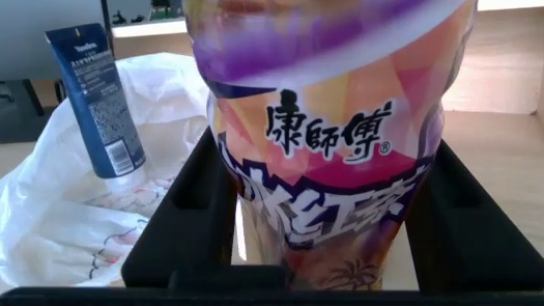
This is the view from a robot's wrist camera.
(1) Width of the blue tube at pixel (79, 43) greater than 10 cm? Answer yes or no.
Solution: no
(2) What's your best estimate of how long the blue tube at pixel (79, 43) is in cm?
Solution: I make the blue tube at pixel (79, 43) about 18.5 cm.
(3) What's the distance from my viewpoint to the bag at pixel (51, 229) in cm?
Solution: It's about 32.7 cm away.
(4) What's the depth to the blue tube at pixel (79, 43) in cm?
Solution: Approximately 35.6 cm.
